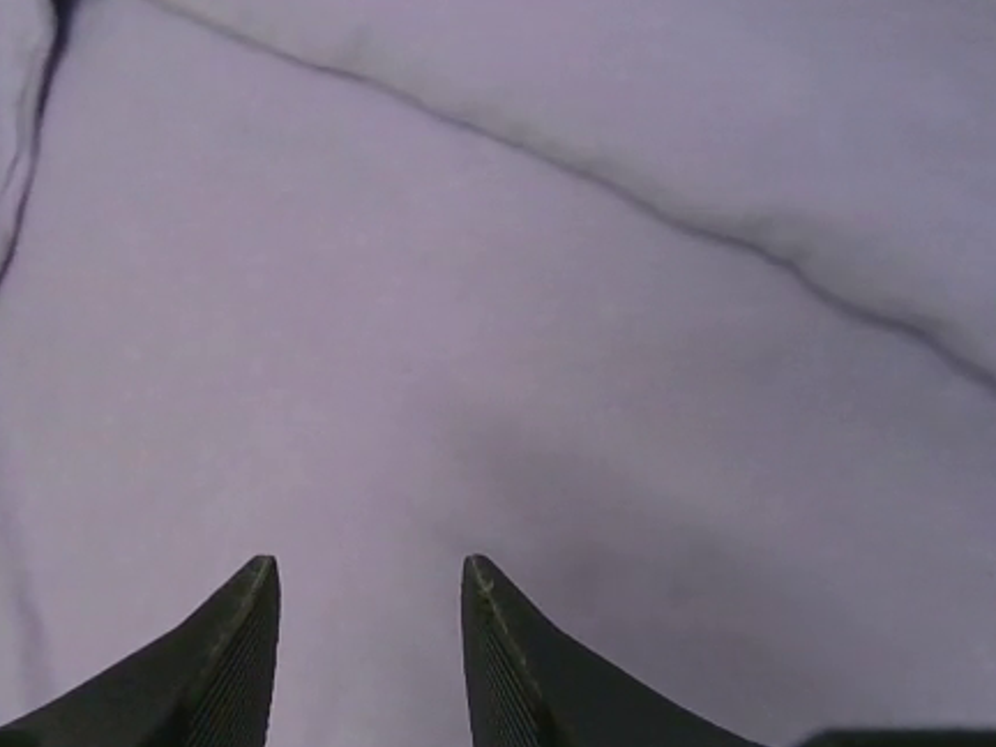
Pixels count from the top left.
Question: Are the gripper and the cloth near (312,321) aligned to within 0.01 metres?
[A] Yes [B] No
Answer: B

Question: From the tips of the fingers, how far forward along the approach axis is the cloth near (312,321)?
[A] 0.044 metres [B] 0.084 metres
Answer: B

